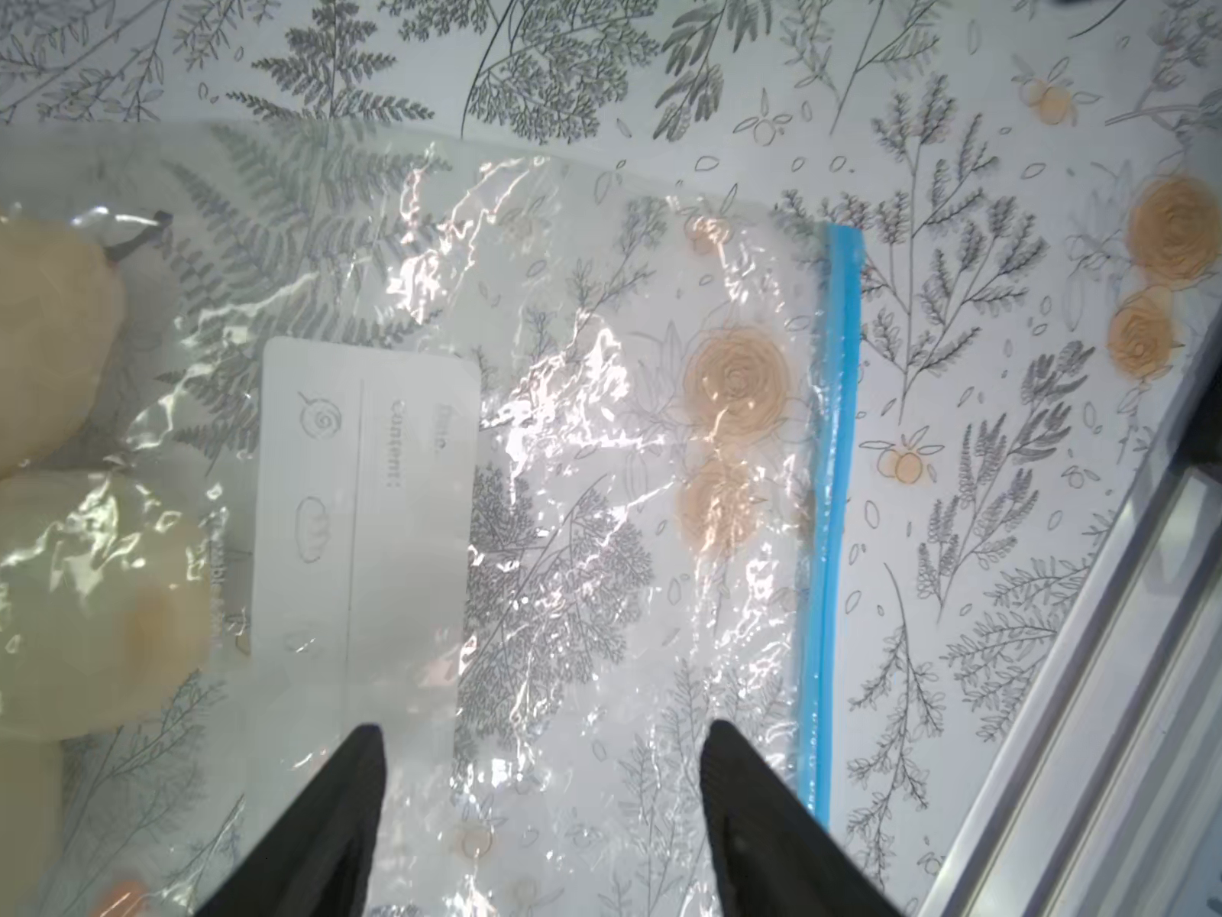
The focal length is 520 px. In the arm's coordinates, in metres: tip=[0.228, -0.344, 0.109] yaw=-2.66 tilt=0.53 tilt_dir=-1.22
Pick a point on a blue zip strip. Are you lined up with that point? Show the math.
Blue zip strip: pixel (845, 243)
Spot straight below the gripper: (517, 622)
Gap right in the picture ≈ 0.119 m
Gap up in the picture ≈ 0.126 m
Picture right, in the arm's axes = (cos(yaw), sin(yaw)) = (cos(-2.66), sin(-2.66)) = (-0.886, -0.463)
Picture up, in the arm's axes = (-sin(yaw), cos(yaw)) = (0.463, -0.886)
Move = gap right × picture right + gap up × picture up = 0.119 × (-0.886, -0.463) + 0.126 × (0.463, -0.886) = (-0.047, -0.167) m
Goal = tip + move = (0.228, -0.344) + (-0.047, -0.167) = (0.181, -0.511) m
Length of the move = √((-0.047)² + (-0.167)²) = 0.173 m
Lined up (within 0.02 m)? 0.173 ≥ 0.02, so no
